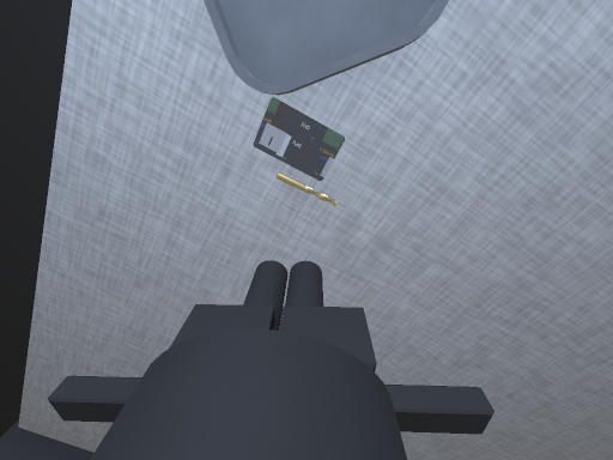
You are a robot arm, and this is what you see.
- Given the surface at (577,453) and the card at (297,139), return the one closer to the camera.
A: the card at (297,139)
B: the surface at (577,453)
- A: the card at (297,139)
- how far away is the surface at (132,83) from the card at (297,139)
A: 4.9 cm
B: 17.7 cm
C: 9.3 cm
D: 33.6 cm
- B: 17.7 cm
- Depth to the surface at (132,83), please.
A: 88.7 cm
B: 25.8 cm
C: 164.6 cm
D: 47.8 cm
- B: 25.8 cm
- Quick one: depth of the surface at (448,231)?
A: 60.8 cm
B: 30.6 cm
- B: 30.6 cm
- Which has the larger distance to the camera, the surface at (559,36) or the surface at (97,147)?
A: the surface at (559,36)
B: the surface at (97,147)
- B: the surface at (97,147)
